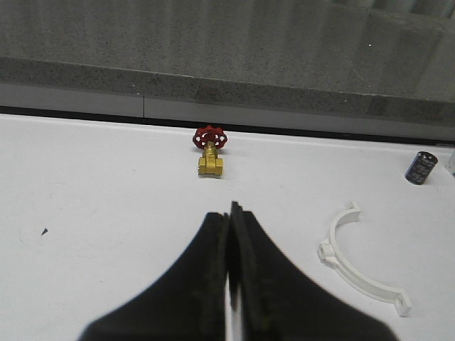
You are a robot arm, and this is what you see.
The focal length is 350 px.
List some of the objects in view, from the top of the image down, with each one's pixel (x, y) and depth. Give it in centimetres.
- brass valve with red handle: [209, 138]; 52.8 cm
- black cylinder: [424, 162]; 52.4 cm
- white curved plastic part: [328, 251]; 40.5 cm
- small black plastic piece: [187, 302]; 6.7 cm
- small black plastic piece: [279, 302]; 6.8 cm

